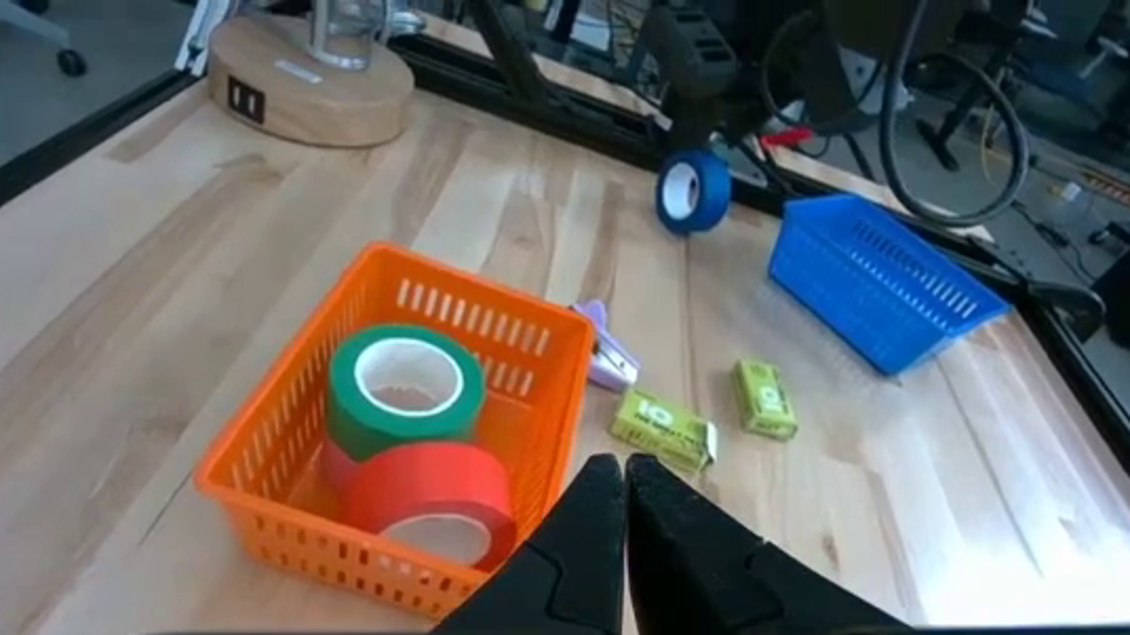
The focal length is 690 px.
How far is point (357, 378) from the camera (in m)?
0.260
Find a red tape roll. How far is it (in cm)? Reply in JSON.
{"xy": [429, 498], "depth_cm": 22.1}
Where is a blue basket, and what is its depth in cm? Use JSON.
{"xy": [886, 292], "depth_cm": 46.5}
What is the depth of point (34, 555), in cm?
22.8
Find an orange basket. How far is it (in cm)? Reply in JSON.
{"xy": [525, 336], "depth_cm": 33.1}
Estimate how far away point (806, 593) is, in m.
0.065
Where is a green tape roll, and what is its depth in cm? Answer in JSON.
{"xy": [403, 380], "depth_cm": 27.9}
